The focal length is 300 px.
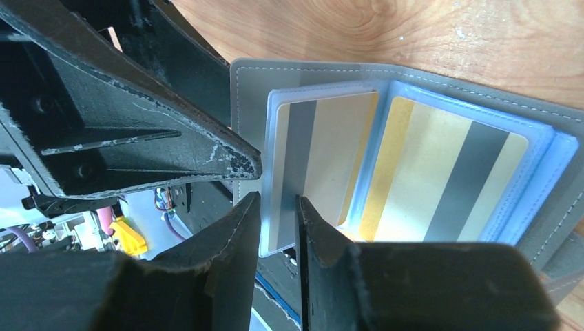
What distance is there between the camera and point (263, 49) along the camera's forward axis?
0.674ft

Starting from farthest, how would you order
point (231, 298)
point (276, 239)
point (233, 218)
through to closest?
point (276, 239) → point (233, 218) → point (231, 298)

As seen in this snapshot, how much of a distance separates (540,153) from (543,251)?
0.041 m

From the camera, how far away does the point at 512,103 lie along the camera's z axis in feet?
0.365

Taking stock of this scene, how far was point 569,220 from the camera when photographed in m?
0.107

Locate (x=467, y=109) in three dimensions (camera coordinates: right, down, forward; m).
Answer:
(0.071, -0.022, 0.117)

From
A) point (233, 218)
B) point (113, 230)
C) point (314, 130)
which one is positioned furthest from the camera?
point (113, 230)

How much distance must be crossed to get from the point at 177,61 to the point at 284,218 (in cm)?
9.3

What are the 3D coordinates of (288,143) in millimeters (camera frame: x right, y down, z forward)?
(0, -8, 122)

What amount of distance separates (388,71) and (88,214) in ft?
4.605

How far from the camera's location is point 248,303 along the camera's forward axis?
0.114 metres

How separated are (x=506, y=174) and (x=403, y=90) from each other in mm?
54

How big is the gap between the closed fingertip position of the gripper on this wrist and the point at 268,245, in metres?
0.023

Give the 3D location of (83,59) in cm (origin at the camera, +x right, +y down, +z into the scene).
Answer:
(-6.4, -3.2, 9.1)

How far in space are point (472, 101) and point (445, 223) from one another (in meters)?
0.054

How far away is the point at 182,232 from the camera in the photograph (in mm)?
447

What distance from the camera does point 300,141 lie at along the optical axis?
0.411 feet

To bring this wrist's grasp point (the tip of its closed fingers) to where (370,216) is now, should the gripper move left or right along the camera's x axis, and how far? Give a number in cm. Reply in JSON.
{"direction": "right", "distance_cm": 5.2}

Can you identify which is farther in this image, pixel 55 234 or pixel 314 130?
pixel 55 234

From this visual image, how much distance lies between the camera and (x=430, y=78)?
13.0cm

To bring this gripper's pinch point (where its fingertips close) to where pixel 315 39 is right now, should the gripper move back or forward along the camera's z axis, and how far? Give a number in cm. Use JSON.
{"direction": "forward", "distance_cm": 2.1}

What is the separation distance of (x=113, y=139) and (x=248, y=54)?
0.132 meters

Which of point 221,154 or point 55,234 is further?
point 55,234

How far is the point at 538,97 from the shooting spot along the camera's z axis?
0.105m

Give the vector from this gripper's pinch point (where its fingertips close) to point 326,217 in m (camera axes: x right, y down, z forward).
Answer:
(0.027, 0.012, 0.016)

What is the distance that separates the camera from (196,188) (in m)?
0.367

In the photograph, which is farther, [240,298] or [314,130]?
[314,130]
